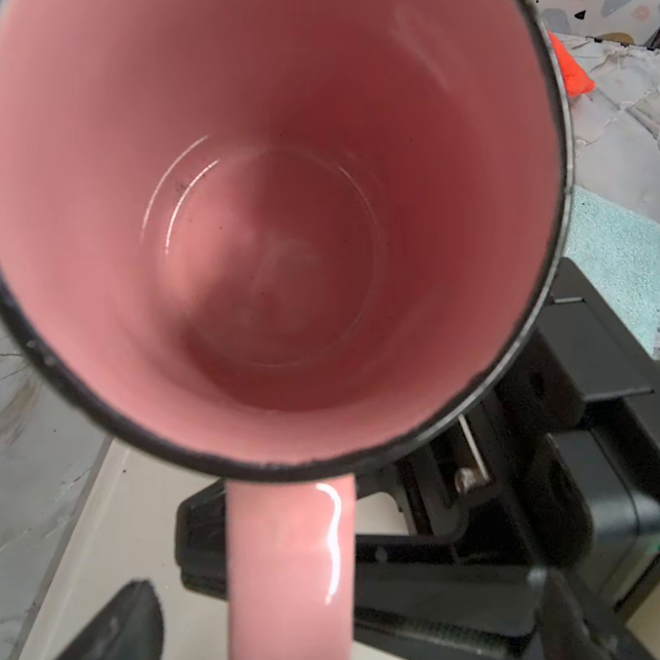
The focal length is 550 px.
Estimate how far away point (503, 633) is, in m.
0.12
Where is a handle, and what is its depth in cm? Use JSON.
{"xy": [290, 523], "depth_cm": 8.4}
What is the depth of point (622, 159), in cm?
52.2
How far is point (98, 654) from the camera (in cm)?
7.5
